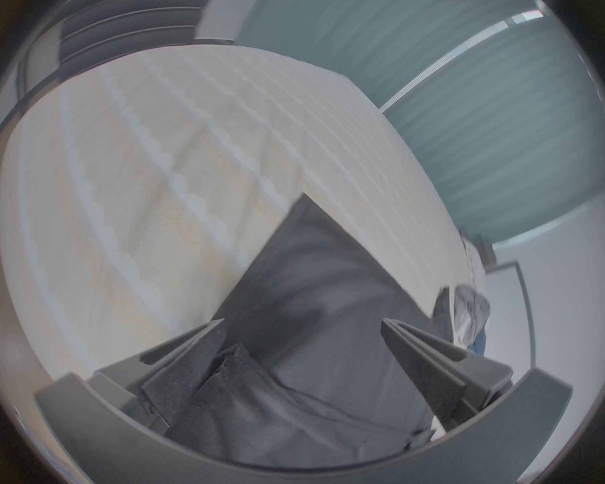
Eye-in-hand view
1. How far apart, point to point, are the spot at <170, 327> and the spot at <195, 149>?
Options: 4 inches | 7 inches
7 inches
2. Measured from the camera, is the spot at <383, 205> farther than the spot at <170, 327>?
Options: Yes | No
Yes
3. Depth to the spot at <398, 328>, please.
Options: 3 inches | 4 inches
3 inches
4. what's the real distance the spot at <383, 205> to the spot at <208, 148>
Options: 13 inches | 25 inches
13 inches
5. I want to know how far the spot at <239, 283> is from the camera.
Options: 3 inches | 19 inches | 10 inches | 5 inches
5 inches
